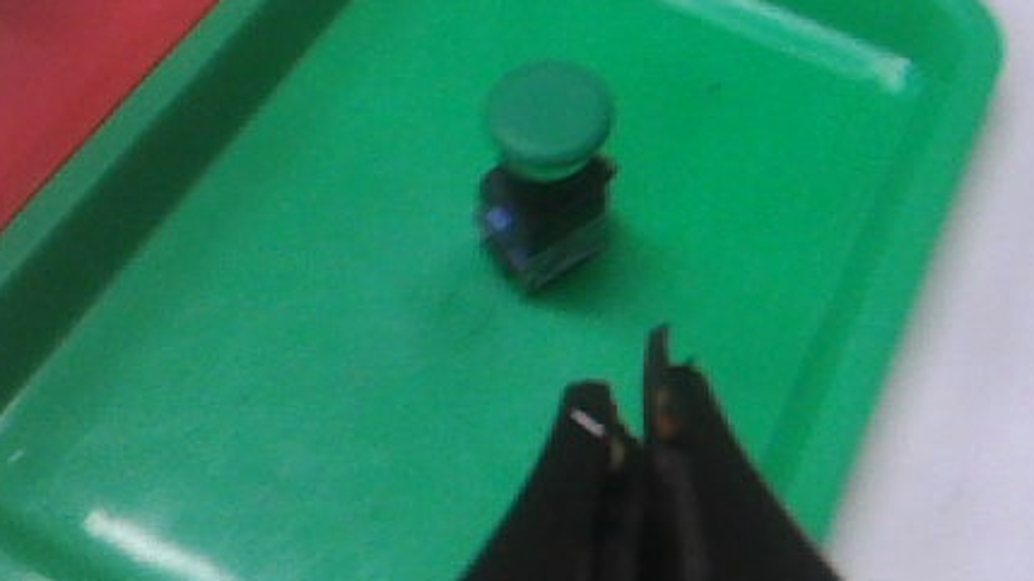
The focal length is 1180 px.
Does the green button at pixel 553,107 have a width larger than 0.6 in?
Yep.
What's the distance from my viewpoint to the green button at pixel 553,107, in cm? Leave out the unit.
34.2
